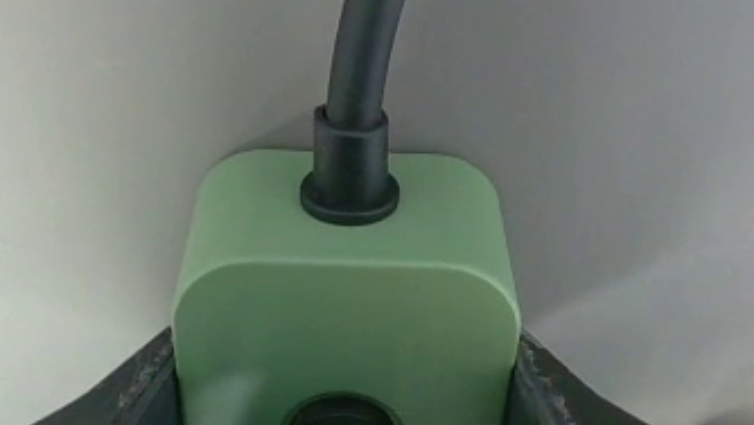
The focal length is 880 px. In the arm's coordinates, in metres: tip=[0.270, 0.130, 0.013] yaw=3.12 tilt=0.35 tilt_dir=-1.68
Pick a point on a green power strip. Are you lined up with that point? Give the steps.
Green power strip: at (296, 308)
Going straight down, the gripper lands at: (342, 345)
Error right in the image ≈ -0.007 m
Error up in the image ≈ 0.028 m
Image right, in the arm's axes = (cos(yaw), sin(yaw)) = (cos(3.12), sin(3.12)) = (-1.000, 0.022)
Image up, in the arm's axes = (-sin(yaw), cos(yaw)) = (-0.022, -1.000)
Move = error right × image right + error up × image up = -0.007 × (-1.000, 0.022) + 0.028 × (-0.022, -1.000) = (0.006, -0.028) m
Goal = tip + move = (0.270, 0.130) + (0.006, -0.028) = (0.276, 0.102) m
Distance to move = √(0.006² + (-0.028)²) = 0.029 m
Lined up (within 0.02 m)? 0.029 ≥ 0.02, so no
